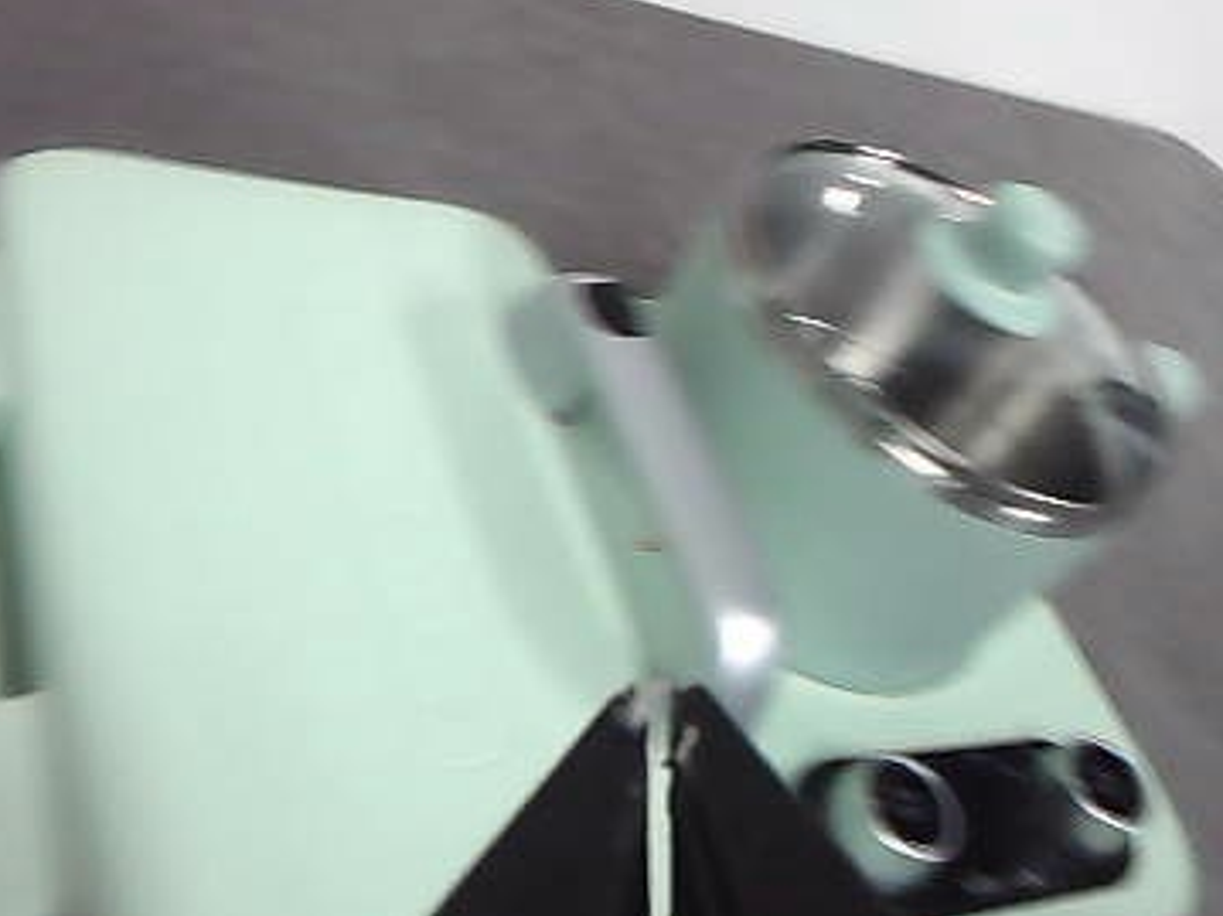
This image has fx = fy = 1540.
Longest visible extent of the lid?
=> 15.0 cm.
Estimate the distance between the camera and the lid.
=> 45.3 cm.
